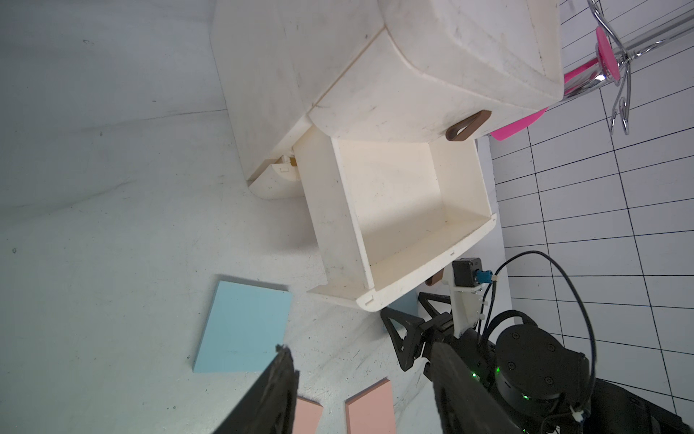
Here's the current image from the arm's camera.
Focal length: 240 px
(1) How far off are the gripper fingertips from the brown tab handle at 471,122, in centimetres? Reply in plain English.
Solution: Measured from the fingertips, the brown tab handle at 471,122 is 20.0 centimetres away.
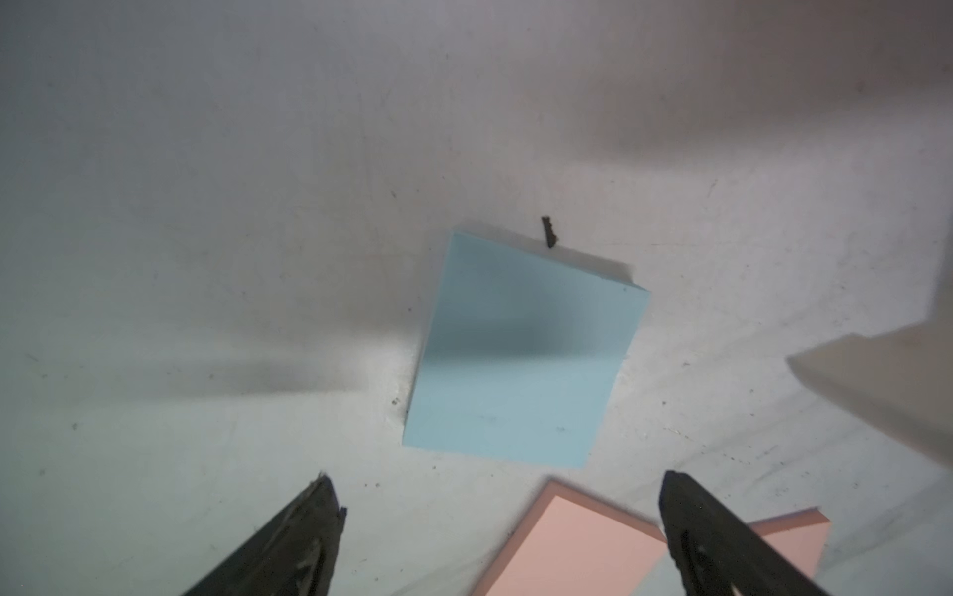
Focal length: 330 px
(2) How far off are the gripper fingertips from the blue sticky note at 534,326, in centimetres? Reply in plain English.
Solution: Measured from the fingertips, the blue sticky note at 534,326 is 5.4 centimetres away.
